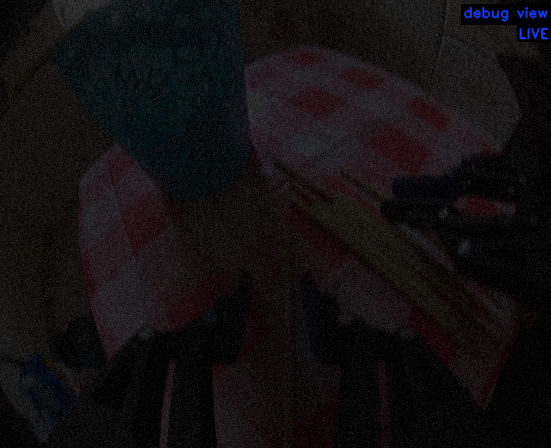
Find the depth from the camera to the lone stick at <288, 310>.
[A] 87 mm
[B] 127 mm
[B] 127 mm
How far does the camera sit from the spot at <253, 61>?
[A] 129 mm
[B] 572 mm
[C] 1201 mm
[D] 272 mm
[B] 572 mm
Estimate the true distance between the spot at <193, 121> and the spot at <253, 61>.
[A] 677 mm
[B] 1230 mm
[A] 677 mm
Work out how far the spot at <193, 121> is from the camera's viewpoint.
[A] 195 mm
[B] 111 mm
[B] 111 mm
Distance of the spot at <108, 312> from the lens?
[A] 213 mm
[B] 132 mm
[B] 132 mm
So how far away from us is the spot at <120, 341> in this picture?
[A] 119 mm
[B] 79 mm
[A] 119 mm
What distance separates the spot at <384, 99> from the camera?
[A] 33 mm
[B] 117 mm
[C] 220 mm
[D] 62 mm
[C] 220 mm
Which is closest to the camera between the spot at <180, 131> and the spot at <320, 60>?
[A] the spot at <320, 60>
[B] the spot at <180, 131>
[B] the spot at <180, 131>
